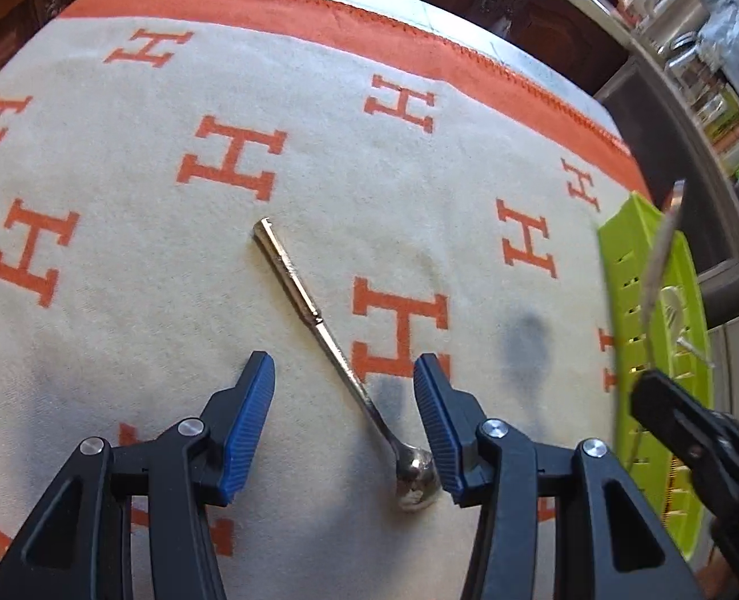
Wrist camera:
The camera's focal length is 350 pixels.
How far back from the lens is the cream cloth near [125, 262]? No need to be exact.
The cream cloth near [125, 262] sits about 116 millimeters away.
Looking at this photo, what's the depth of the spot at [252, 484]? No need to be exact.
It's 110 millimeters away.
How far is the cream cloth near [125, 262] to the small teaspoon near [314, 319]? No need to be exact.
Around 81 millimeters.
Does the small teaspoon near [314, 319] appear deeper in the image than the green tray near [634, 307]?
No.
